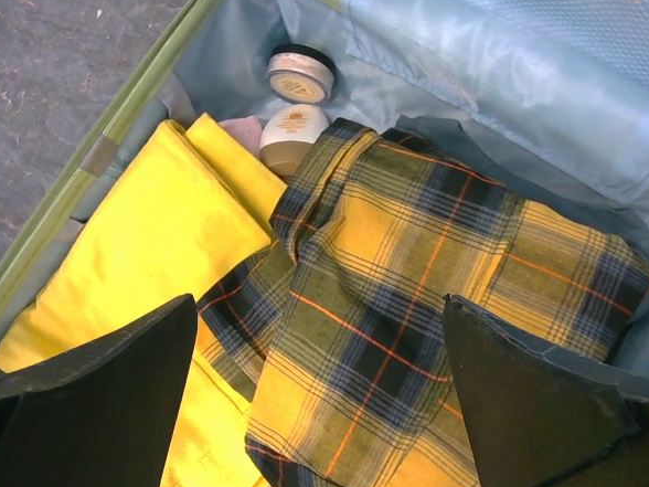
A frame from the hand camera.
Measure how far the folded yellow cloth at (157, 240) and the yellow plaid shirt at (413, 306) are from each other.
8.4 inches

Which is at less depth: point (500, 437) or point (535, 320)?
Point (500, 437)

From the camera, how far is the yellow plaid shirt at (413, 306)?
10.3 inches

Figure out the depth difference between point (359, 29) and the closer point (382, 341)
2.8 inches

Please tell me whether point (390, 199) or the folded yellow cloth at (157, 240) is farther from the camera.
The folded yellow cloth at (157, 240)

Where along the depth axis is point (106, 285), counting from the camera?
14.1 inches

